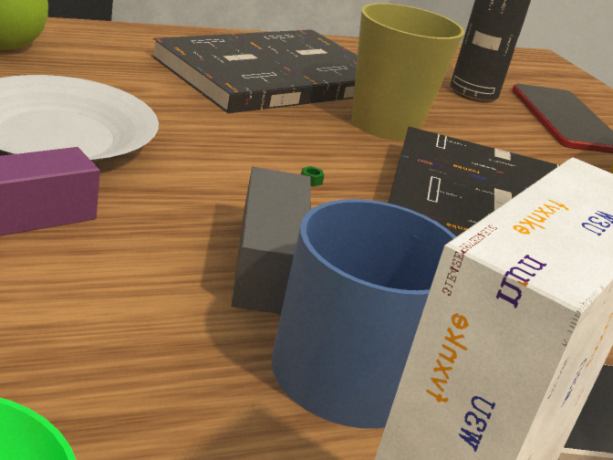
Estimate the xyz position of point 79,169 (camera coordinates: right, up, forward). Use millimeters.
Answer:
(-141, 38, 515)

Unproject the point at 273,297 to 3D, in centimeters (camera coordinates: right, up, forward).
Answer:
(-1.9, -3.9, 48.4)

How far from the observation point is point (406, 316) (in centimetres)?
38.8

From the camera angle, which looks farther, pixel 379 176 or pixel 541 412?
pixel 379 176

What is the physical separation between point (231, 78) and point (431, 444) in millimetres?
557

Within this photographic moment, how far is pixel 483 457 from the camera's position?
0.234 meters

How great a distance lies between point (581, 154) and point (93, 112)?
17.93 inches

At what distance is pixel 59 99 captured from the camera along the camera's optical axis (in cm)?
66.5

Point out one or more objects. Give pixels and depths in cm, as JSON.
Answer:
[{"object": "cup", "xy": [400, 67], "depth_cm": 70.4}, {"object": "plate", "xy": [54, 116], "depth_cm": 64.9}, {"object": "book", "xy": [261, 67], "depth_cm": 79.0}, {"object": "block", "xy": [13, 193], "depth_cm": 49.2}]

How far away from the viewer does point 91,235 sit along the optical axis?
0.524 metres

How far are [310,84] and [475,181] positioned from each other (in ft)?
0.676

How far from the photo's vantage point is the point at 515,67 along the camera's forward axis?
1.014 metres

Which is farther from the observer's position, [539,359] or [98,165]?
[98,165]

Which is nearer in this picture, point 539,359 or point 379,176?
point 539,359

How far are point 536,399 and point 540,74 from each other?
85.1 centimetres

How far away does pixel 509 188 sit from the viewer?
64.7 cm

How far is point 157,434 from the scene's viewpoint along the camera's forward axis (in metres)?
0.390

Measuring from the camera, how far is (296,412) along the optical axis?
42.2 cm
